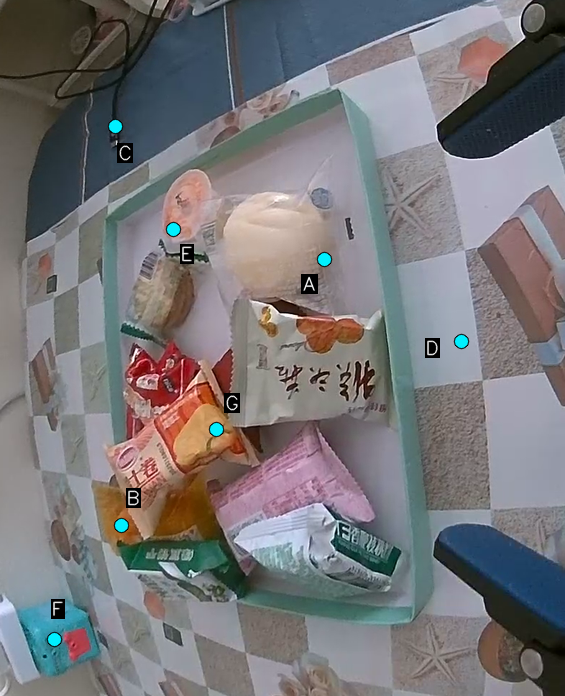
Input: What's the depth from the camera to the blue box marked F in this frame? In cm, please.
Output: 38.5
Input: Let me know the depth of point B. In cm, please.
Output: 27.6
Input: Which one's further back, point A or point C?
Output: point C
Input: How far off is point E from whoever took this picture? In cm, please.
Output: 27.7
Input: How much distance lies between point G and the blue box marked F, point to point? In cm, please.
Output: 40.5
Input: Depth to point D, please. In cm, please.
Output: 20.9
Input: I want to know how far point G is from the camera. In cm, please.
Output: 24.0
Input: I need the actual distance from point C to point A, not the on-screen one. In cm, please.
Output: 32.2
